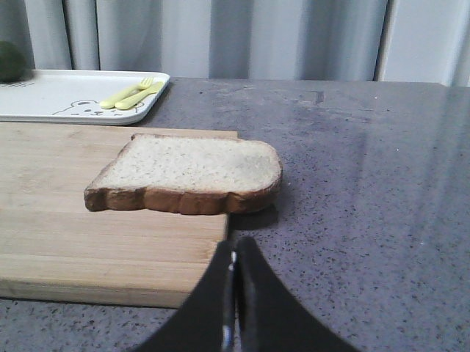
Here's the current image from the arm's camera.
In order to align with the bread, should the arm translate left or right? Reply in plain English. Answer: Should be left.
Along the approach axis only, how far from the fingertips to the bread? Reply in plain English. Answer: 158 mm in the pointing direction.
